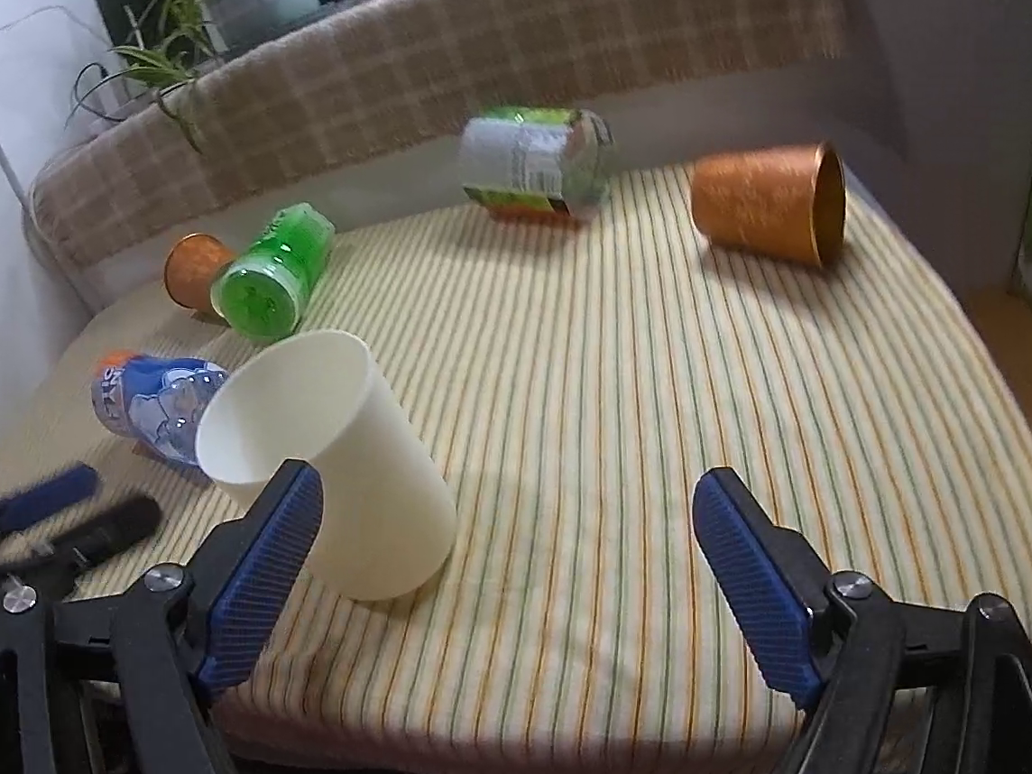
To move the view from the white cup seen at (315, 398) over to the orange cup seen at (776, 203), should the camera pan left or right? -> right
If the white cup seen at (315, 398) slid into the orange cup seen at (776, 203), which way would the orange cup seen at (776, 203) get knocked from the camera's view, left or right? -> right
